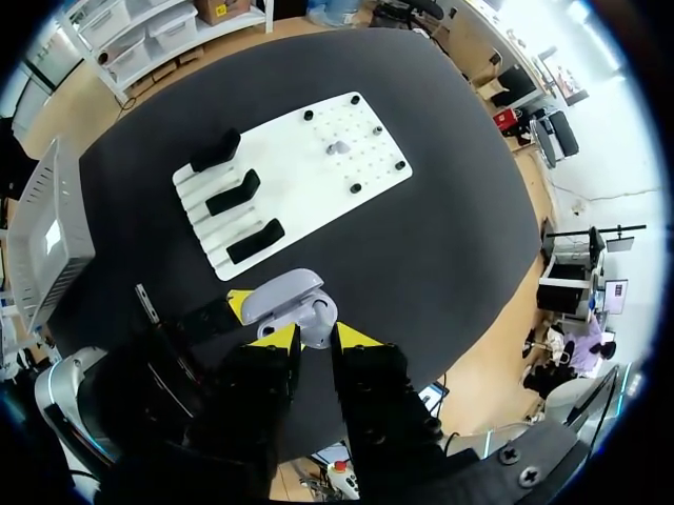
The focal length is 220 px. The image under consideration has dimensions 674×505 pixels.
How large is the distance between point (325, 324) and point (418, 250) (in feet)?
0.764

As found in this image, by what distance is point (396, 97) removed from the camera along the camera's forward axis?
0.302 meters

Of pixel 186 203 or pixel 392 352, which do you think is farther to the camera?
pixel 186 203

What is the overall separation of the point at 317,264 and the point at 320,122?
0.191m

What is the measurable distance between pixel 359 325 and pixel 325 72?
0.389 metres

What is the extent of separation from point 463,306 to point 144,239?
1.639 ft

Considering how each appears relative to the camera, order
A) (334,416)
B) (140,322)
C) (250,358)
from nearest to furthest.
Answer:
(250,358) → (140,322) → (334,416)

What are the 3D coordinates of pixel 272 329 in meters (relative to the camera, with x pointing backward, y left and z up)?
(-0.120, 0.030, -0.049)

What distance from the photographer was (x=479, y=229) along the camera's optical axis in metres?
0.327

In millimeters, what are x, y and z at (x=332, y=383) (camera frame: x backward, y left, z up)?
(-269, -12, -193)

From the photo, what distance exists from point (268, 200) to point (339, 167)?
100 millimetres

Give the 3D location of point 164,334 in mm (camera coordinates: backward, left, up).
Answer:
(-105, 99, -55)

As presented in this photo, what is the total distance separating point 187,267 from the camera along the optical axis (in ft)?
0.786

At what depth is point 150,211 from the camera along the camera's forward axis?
0.754ft

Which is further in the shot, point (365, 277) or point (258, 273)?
point (365, 277)

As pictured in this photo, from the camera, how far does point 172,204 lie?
0.237 meters

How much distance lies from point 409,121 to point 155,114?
0.412 meters

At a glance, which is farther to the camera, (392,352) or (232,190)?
(232,190)

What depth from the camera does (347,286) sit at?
0.277 metres

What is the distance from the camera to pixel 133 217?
223 mm

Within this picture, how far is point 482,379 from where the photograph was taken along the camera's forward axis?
3.554 feet

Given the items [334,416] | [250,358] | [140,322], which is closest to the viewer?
[250,358]

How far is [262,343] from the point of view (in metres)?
0.086
